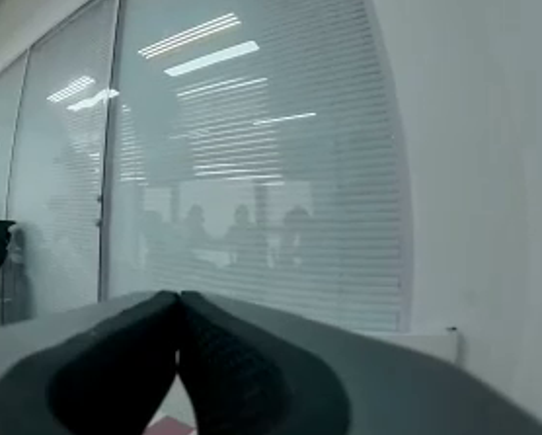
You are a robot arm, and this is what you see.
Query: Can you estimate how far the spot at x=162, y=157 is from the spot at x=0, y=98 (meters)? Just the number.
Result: 2.007
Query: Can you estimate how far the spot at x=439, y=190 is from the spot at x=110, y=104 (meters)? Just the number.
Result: 1.241
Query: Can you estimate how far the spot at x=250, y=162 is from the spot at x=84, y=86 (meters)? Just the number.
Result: 1.020
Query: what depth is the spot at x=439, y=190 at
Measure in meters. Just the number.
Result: 0.688
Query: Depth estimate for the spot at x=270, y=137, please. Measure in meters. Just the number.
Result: 0.849
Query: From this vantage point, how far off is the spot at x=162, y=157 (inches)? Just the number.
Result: 39.1
